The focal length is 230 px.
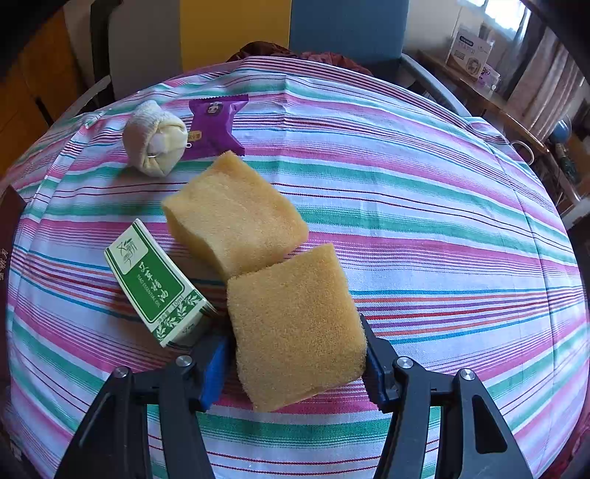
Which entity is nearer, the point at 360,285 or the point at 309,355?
the point at 309,355

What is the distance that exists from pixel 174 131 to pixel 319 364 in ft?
0.55

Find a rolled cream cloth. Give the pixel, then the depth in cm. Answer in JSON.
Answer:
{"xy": [155, 138], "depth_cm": 12.0}

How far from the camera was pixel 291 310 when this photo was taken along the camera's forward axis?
92 millimetres

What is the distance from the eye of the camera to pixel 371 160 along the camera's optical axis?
0.18 metres

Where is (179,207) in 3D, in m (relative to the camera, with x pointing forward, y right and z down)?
(0.108, -0.061, -0.027)

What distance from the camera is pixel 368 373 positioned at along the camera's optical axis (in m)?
0.08

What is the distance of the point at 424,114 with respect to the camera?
0.769 feet

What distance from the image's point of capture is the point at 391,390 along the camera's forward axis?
0.215ft

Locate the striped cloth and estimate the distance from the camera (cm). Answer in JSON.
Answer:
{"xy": [424, 206], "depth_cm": 16.2}

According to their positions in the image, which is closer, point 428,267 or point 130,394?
point 130,394

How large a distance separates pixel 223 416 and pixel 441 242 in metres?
0.19

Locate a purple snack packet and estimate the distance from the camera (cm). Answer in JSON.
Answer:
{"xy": [218, 123], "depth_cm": 15.2}

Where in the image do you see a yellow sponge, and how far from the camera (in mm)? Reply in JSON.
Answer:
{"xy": [295, 328], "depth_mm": 88}

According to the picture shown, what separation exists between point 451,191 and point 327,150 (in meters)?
0.13

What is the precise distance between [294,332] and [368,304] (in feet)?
0.20

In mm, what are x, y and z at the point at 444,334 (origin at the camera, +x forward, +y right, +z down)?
(120, 99, 50)

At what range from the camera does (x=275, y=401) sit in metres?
0.08

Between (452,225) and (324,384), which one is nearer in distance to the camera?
(324,384)

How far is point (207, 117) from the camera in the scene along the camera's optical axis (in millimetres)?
151

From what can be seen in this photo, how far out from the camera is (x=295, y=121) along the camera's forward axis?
0.637ft
